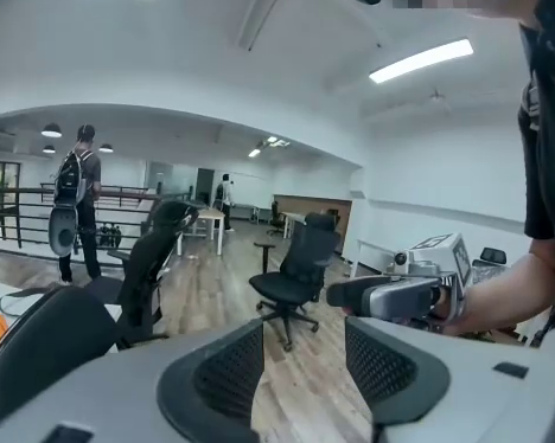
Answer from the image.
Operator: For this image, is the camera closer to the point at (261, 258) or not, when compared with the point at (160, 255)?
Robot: nope
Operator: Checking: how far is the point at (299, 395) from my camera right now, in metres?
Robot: The point at (299, 395) sits about 0.82 metres away.
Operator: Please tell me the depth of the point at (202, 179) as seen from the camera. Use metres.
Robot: Roughly 5.80 metres.
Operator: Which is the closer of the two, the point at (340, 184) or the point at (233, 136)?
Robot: It's the point at (340, 184).
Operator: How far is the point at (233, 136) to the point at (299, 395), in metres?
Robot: About 6.50 metres.
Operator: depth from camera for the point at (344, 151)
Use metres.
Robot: Close to 3.18 metres.
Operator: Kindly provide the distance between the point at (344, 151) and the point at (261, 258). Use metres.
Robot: Estimated: 2.62 metres.
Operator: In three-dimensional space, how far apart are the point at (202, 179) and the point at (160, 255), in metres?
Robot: Estimated: 5.49 metres.
